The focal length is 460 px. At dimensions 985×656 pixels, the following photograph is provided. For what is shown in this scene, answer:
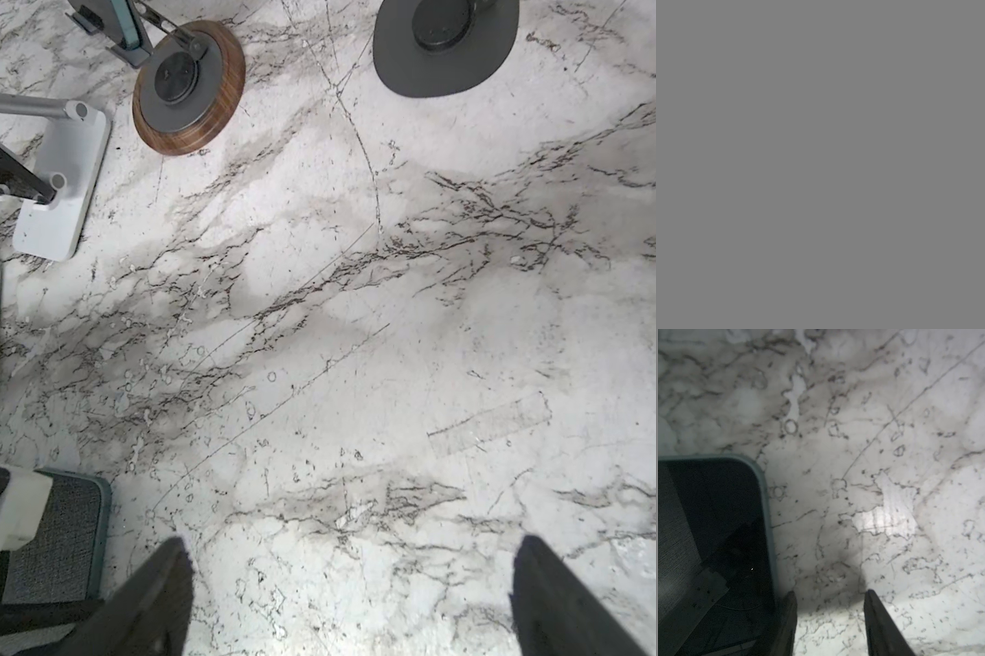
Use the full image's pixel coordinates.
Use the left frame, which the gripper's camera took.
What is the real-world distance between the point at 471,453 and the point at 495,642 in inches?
2.97

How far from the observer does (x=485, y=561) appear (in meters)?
0.214

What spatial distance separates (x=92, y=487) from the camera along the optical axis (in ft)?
0.993

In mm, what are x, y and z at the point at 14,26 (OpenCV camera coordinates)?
(-287, -261, 425)

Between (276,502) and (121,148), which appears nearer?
(276,502)

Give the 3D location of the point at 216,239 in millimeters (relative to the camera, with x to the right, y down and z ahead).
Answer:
(-72, -54, 300)

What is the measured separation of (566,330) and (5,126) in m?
0.469

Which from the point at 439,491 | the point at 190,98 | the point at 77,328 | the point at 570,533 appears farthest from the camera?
the point at 77,328

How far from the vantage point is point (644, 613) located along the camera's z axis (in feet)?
0.615

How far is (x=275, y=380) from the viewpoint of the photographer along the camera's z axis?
27.0 centimetres

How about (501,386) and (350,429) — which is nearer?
(501,386)

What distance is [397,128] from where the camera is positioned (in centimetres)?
25.7

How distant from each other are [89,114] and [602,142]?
0.342 m

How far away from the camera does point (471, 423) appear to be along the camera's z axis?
0.223 m

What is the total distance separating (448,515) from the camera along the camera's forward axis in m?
0.223

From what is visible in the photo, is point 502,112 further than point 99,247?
No

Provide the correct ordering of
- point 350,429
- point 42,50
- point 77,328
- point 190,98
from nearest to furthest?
point 350,429 → point 190,98 → point 77,328 → point 42,50

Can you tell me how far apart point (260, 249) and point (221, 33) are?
0.150 metres

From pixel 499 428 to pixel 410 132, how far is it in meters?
0.156

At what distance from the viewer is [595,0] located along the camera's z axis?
8.72 inches

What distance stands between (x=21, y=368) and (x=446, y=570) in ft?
1.059

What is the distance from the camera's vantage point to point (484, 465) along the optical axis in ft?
0.717

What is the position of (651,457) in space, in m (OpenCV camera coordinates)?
(0.137, 0.051, 0.192)
